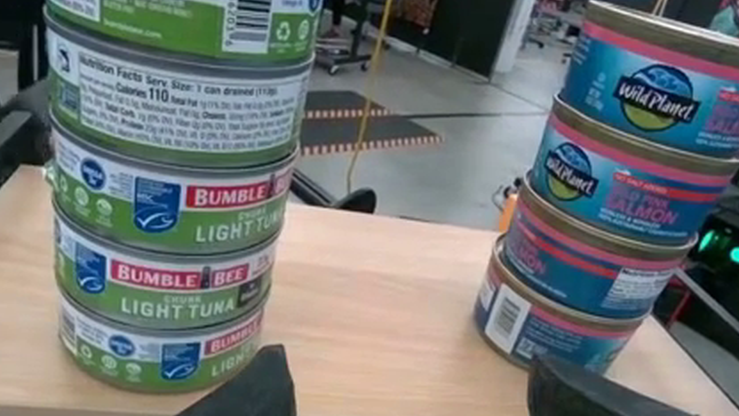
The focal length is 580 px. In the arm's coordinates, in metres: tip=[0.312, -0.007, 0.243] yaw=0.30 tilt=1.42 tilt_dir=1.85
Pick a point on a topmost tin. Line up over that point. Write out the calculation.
Topmost tin: pixel (224, 6)
Spot straight below the gripper: below the image
Error right in the image: about -0.057 m
Error up in the image: about 0.075 m
Image right, in the arm's axes = (cos(yaw), sin(yaw)) = (cos(0.30), sin(0.30)) = (0.955, 0.296)
Image up, in the arm's axes = (-sin(yaw), cos(yaw)) = (-0.296, 0.955)
Move = error right * image right + error up * image up = -0.057 * (0.955, 0.296) + 0.075 * (-0.296, 0.955) = (-0.077, 0.055) m
New position = tip + move = (0.312, -0.007) + (-0.077, 0.055) = (0.235, 0.048) m
Distance to move = sqrt((-0.077)^2 + 0.055^2) = 0.095 m
Lined up already (within 0.02 m)? 0.095 >= 0.02, so no
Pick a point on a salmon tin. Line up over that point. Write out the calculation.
Salmon tin: pixel (528, 326)
Spot straight below the gripper: below the image
Error right in the image: about 0.084 m
Error up in the image: about 0.148 m
Image right, in the arm's axes = (cos(yaw), sin(yaw)) = (cos(0.30), sin(0.30)) = (0.955, 0.296)
Image up, in the arm's axes = (-sin(yaw), cos(yaw)) = (-0.296, 0.955)
Move = error right * image right + error up * image up = 0.084 * (0.955, 0.296) + 0.148 * (-0.296, 0.955) = (0.036, 0.166) m
New position = tip + move = (0.312, -0.007) + (0.036, 0.166) = (0.348, 0.159) m
Distance to move = sqrt(0.036^2 + 0.166^2) = 0.170 m
Lined up already (within 0.02 m)? 0.170 >= 0.02, so no
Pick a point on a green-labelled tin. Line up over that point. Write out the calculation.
Green-labelled tin: pixel (166, 208)
Spot straight below the gripper: below the image
Error right in the image: about -0.070 m
Error up in the image: about 0.073 m
Image right, in the arm's axes = (cos(yaw), sin(yaw)) = (cos(0.30), sin(0.30)) = (0.955, 0.296)
Image up, in the arm's axes = (-sin(yaw), cos(yaw)) = (-0.296, 0.955)
Move = error right * image right + error up * image up = -0.070 * (0.955, 0.296) + 0.073 * (-0.296, 0.955) = (-0.088, 0.049) m
New position = tip + move = (0.312, -0.007) + (-0.088, 0.049) = (0.224, 0.042) m
Distance to move = sqrt((-0.088)^2 + 0.049^2) = 0.101 m
Lined up already (within 0.02 m)? 0.101 >= 0.02, so no
